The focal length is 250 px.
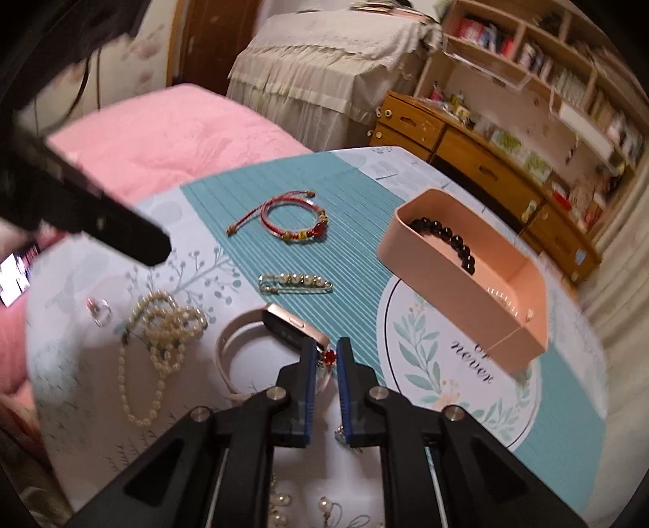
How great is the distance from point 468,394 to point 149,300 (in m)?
0.245

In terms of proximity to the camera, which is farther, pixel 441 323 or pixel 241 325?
pixel 441 323

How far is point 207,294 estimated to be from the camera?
15.9 cm

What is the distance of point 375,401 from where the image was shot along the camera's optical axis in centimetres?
7.5

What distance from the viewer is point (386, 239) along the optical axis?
0.204m

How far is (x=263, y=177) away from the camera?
0.266 m

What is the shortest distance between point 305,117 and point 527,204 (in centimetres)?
120.2

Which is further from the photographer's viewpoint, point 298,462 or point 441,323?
point 441,323

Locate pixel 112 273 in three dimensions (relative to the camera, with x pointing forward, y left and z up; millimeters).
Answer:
(145, 172, 5)

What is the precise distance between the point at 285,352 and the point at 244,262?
79mm

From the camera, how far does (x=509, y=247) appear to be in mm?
230

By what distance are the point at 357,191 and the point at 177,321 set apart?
0.243 m

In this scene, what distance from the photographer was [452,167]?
877 millimetres

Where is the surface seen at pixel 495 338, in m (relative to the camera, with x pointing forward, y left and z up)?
(0.168, -0.142, -0.049)

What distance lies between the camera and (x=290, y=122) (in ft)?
4.175

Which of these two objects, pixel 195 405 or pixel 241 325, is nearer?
pixel 195 405

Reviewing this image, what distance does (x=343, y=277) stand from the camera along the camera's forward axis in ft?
0.647

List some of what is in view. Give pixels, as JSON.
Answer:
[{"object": "red charm", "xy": [328, 356]}]
